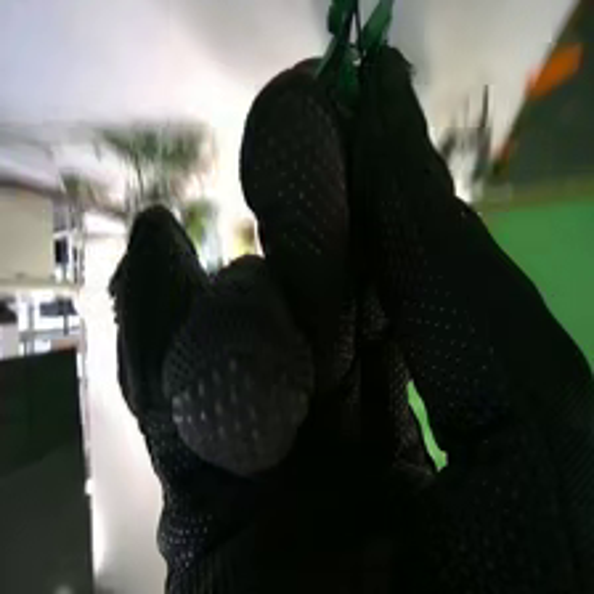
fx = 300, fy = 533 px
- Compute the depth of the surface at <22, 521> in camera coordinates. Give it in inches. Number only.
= 27.9
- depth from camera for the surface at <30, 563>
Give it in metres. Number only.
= 0.721
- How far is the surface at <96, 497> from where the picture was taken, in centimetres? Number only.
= 325.5
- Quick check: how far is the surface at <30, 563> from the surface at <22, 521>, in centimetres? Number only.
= 6.4
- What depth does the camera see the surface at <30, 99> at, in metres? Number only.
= 0.137
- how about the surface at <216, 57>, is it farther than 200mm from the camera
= Nope
